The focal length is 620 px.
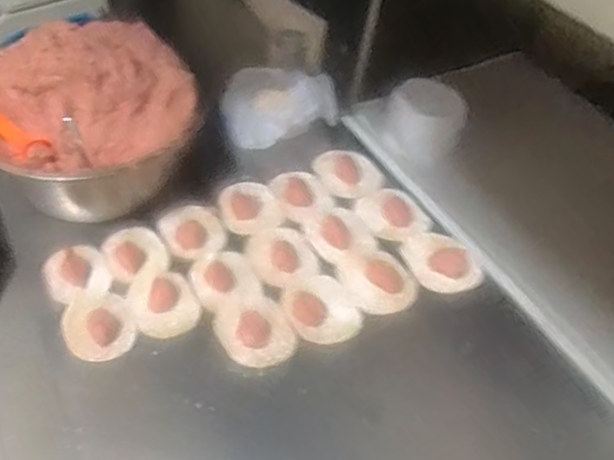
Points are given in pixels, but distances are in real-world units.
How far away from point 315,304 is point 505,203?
1.012 feet

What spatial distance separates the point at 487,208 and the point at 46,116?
1.823ft

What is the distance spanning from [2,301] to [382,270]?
120.8 cm

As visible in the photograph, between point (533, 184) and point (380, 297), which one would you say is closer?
point (380, 297)

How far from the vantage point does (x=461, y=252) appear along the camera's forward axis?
74.9 centimetres

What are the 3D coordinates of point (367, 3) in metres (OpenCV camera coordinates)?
(0.064, -0.266, 0.770)

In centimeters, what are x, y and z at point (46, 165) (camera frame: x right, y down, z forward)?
(-27.8, -7.1, 62.2)

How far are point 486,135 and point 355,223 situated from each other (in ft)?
0.691

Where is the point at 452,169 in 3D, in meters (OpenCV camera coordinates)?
(0.177, -0.076, 0.854)

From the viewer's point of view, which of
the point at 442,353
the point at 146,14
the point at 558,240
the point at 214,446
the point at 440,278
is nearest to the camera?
the point at 214,446

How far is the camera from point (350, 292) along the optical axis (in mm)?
694

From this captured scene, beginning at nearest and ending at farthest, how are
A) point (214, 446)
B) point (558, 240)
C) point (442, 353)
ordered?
point (214, 446), point (442, 353), point (558, 240)

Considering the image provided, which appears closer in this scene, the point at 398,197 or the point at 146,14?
the point at 398,197

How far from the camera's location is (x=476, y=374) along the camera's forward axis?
639mm

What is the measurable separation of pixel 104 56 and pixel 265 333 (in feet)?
1.148

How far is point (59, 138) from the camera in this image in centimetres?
64.6

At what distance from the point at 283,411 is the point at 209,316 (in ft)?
0.422

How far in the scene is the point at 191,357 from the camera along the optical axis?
616 mm

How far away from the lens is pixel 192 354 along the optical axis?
0.618 metres

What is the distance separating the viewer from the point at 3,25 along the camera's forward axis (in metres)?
0.948

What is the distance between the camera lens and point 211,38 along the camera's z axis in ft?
4.110

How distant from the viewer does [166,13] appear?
1.142 meters

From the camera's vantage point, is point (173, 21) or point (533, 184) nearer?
point (533, 184)
